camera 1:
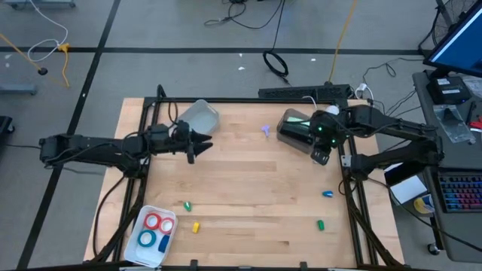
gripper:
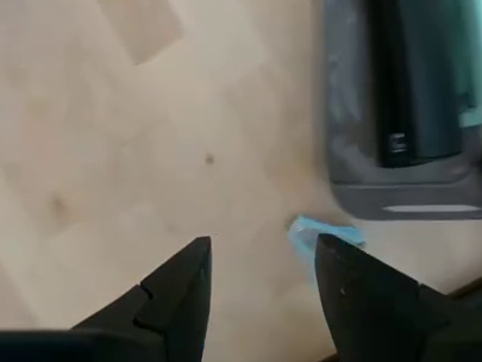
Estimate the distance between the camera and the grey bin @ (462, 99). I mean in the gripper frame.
The grey bin @ (462, 99) sits about 24.5 cm away.
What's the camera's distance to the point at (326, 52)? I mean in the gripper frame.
29.7 cm from the camera.
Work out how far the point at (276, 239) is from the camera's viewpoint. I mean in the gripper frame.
Roughly 31.2 cm from the viewpoint.
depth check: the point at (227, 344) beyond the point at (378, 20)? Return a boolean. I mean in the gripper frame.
true
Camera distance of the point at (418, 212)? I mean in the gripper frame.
30.8 cm from the camera.
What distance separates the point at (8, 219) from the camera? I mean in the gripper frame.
The depth is 31.3 cm.
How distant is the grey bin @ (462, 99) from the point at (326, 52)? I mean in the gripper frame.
10.0 cm
